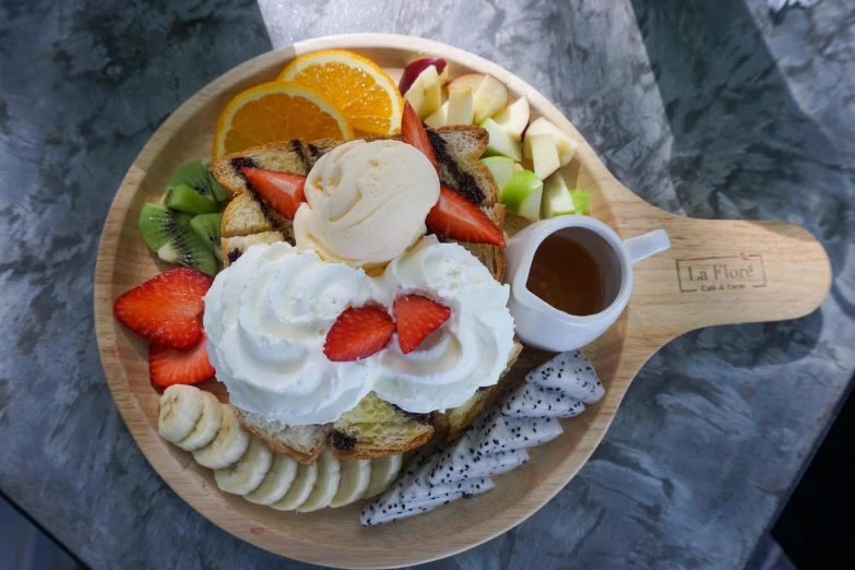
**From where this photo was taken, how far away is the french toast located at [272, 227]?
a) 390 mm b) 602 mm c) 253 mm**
a)

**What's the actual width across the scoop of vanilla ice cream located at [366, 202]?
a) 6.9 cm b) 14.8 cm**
a)

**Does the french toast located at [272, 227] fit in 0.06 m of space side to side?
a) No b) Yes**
a)

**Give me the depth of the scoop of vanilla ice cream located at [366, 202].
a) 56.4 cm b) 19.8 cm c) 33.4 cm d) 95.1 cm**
c)

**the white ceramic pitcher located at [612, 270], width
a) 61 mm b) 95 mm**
a)

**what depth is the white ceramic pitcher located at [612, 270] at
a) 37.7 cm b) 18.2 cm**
a)

